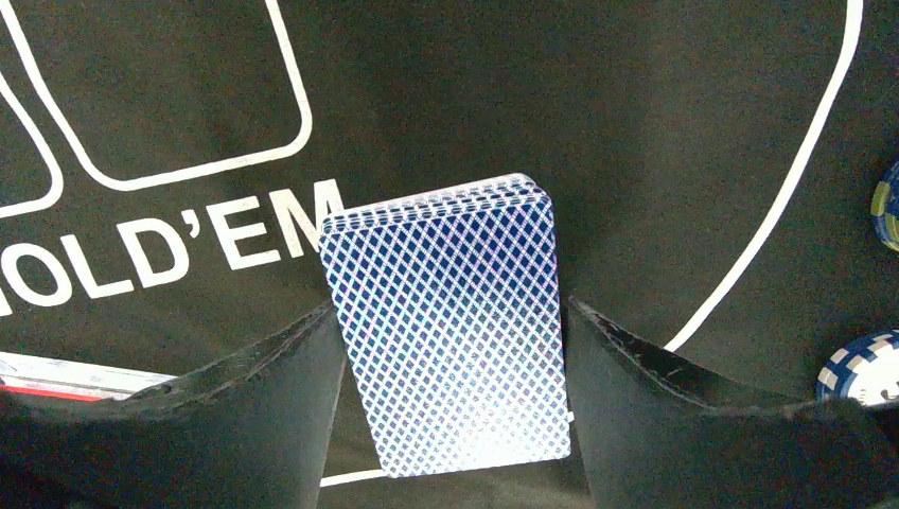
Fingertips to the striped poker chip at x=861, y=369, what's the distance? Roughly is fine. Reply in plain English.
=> The striped poker chip at x=861, y=369 is located 14 centimetres from the end effector's fingertips.
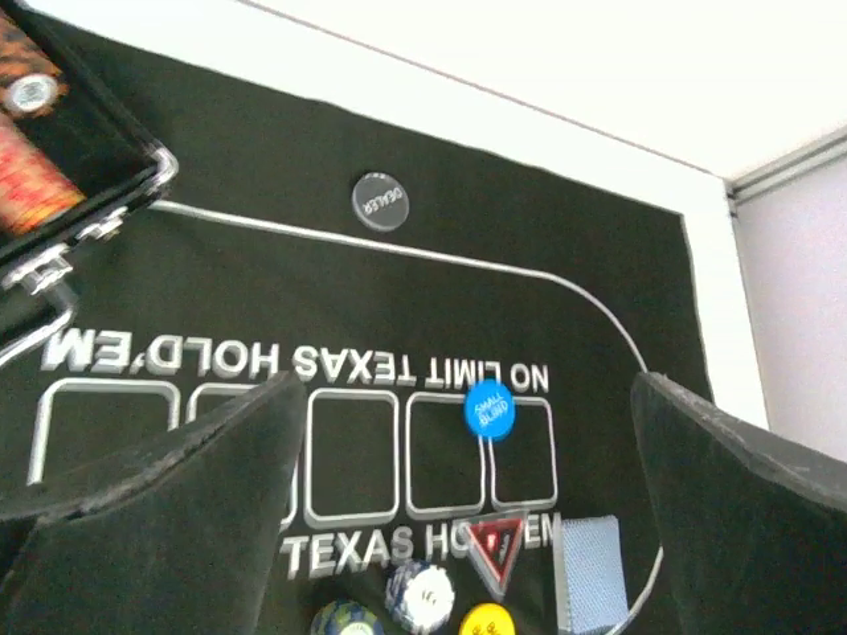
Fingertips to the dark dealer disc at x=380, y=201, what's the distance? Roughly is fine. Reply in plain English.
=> The dark dealer disc at x=380, y=201 is located 37 centimetres from the end effector's fingertips.
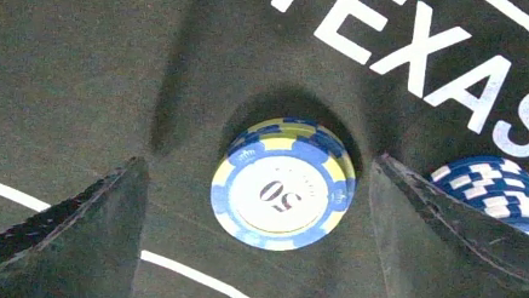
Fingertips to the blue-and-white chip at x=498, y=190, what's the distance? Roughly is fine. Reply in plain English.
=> The blue-and-white chip at x=498, y=190 is located 7 centimetres from the end effector's fingertips.
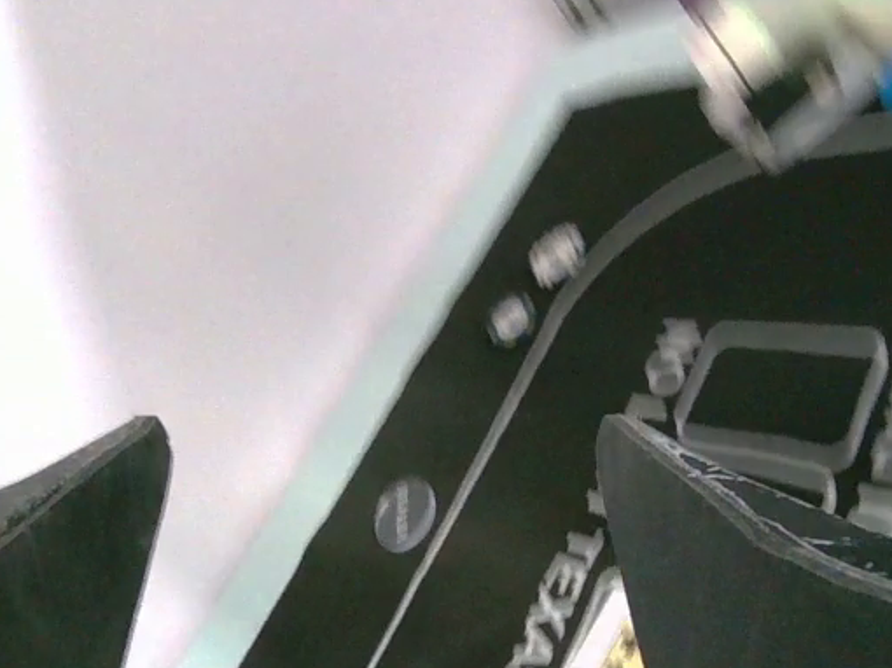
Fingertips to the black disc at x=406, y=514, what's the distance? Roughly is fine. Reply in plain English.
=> The black disc at x=406, y=514 is located 39 centimetres from the end effector's fingertips.
